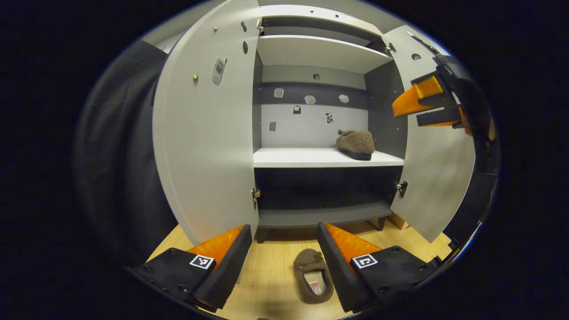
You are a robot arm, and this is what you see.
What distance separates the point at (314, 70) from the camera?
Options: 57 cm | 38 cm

57 cm

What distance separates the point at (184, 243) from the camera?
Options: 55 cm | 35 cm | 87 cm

35 cm

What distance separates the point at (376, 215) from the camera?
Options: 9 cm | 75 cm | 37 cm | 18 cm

37 cm

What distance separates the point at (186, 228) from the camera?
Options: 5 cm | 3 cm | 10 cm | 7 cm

10 cm

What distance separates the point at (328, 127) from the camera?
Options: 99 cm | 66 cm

66 cm

